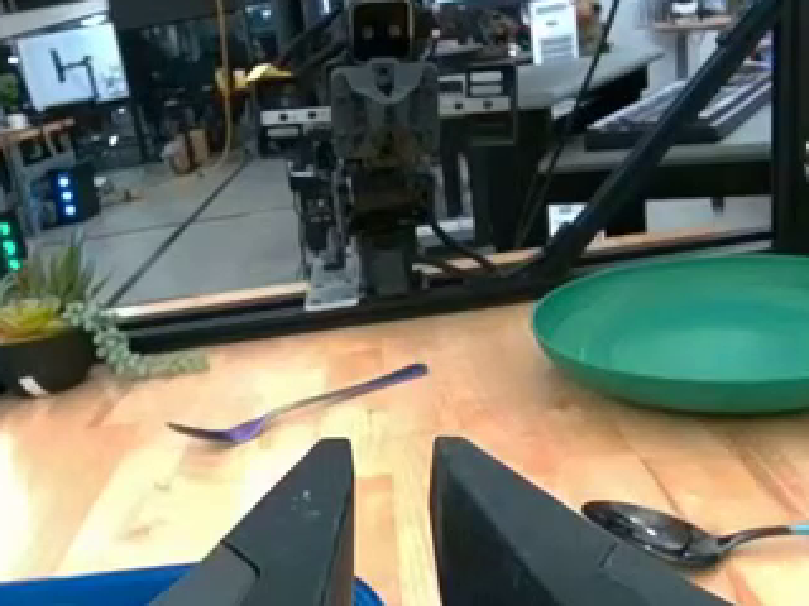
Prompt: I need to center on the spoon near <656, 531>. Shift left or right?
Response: right

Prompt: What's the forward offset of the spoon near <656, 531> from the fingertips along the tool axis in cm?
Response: 22.8 cm

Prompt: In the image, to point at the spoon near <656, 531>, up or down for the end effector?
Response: down

